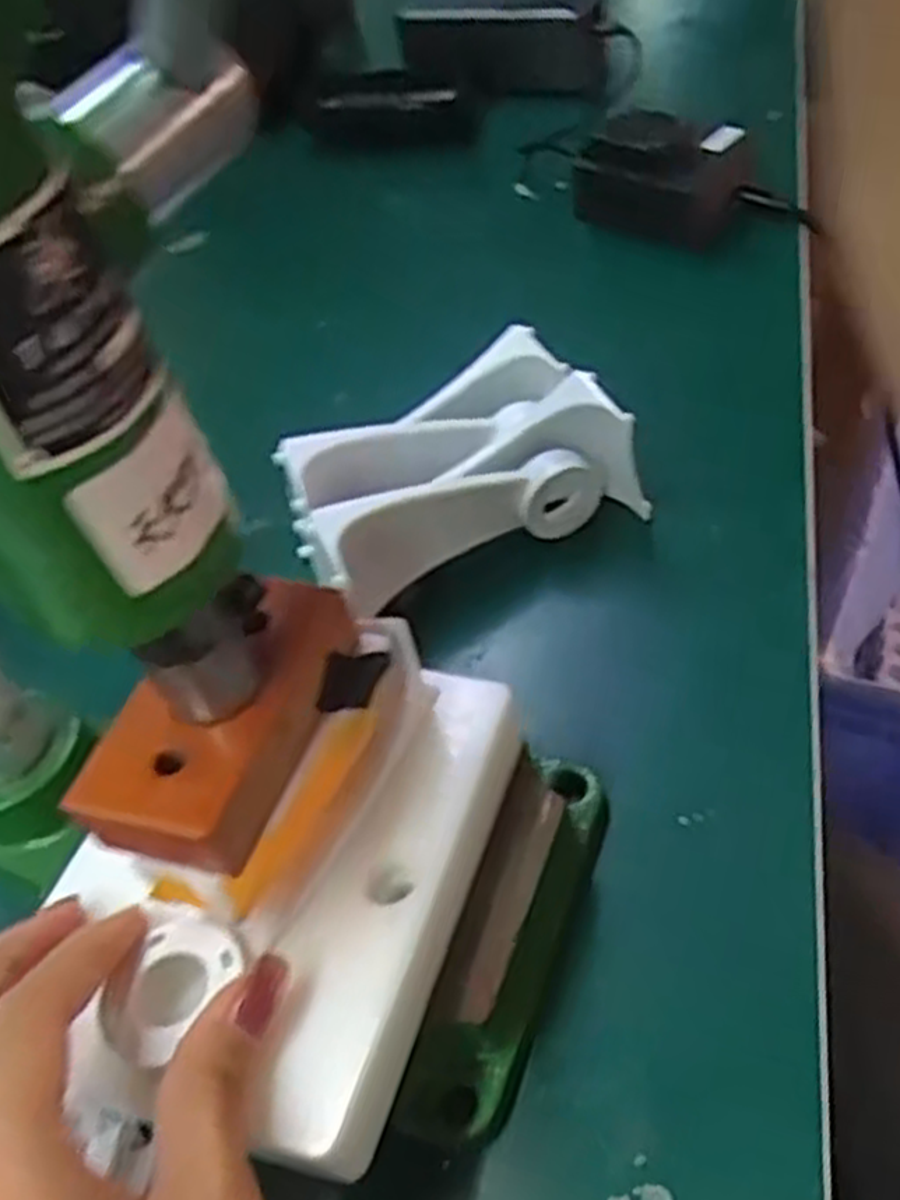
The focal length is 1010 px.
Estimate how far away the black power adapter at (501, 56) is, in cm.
67.3
